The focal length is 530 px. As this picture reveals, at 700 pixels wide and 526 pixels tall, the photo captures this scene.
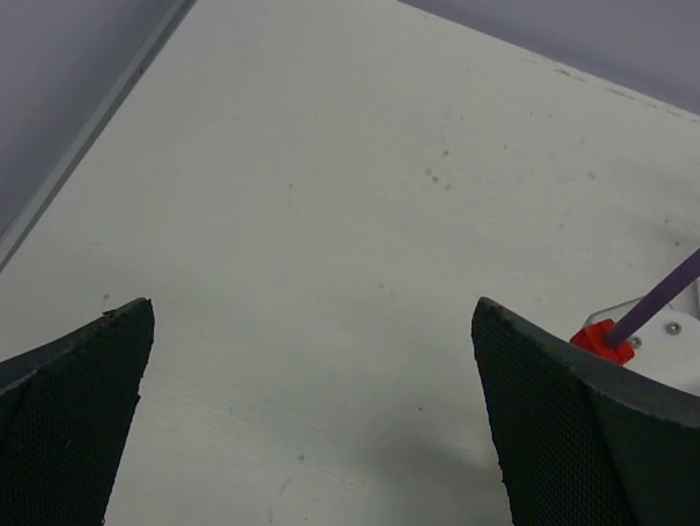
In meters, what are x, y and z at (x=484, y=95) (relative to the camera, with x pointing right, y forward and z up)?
(0.150, 0.588, 0.188)

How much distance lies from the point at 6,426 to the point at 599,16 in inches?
27.06

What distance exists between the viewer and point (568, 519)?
92mm

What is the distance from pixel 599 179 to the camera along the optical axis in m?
0.567

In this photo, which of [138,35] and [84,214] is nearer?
[84,214]

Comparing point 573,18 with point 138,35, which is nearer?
point 138,35

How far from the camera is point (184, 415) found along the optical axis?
1.243ft

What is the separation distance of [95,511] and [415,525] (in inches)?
12.26

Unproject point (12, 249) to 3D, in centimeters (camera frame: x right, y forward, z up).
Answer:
(-27.5, 41.8, 1.1)

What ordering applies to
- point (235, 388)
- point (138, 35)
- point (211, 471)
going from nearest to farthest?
1. point (211, 471)
2. point (235, 388)
3. point (138, 35)

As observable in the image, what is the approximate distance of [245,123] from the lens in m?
0.505

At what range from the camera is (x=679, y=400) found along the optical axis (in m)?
0.082

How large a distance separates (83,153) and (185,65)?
13.8 centimetres

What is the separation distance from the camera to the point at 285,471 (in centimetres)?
37.7

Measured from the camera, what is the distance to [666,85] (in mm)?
646

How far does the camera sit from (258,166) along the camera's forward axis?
486 mm

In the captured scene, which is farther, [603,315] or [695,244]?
[695,244]

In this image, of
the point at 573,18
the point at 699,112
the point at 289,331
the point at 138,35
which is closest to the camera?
the point at 289,331

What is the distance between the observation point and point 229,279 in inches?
17.02

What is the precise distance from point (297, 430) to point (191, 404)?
0.264 ft

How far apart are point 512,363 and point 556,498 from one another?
0.030m

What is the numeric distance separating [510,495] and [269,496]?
28.4 cm

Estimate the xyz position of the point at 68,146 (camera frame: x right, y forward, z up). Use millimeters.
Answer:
(-263, 479, 108)
